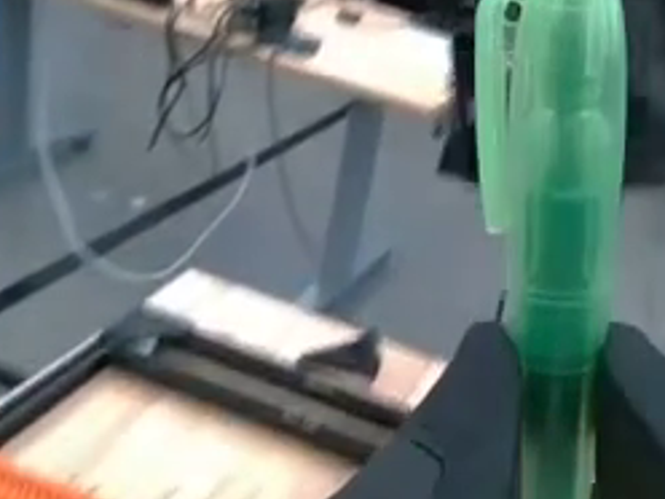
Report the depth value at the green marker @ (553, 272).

8.8 cm from the camera.

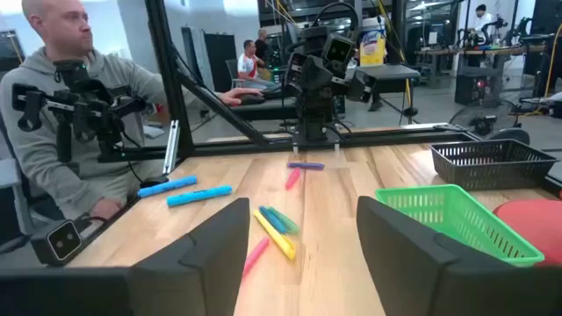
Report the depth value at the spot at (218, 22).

542.6 cm from the camera.

